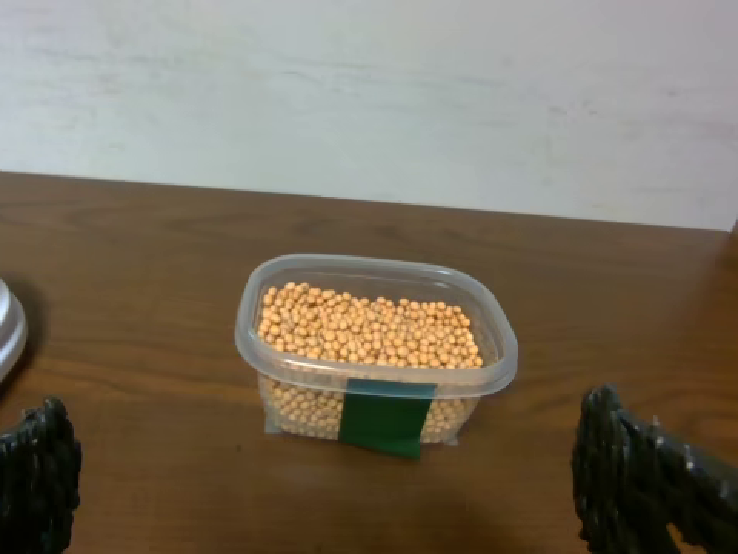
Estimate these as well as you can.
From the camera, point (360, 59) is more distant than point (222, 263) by 8 cm.
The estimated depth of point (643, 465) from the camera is 8 cm.
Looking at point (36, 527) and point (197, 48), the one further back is point (197, 48).
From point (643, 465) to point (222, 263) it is 42 cm.
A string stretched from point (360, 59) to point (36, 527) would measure 53 cm.
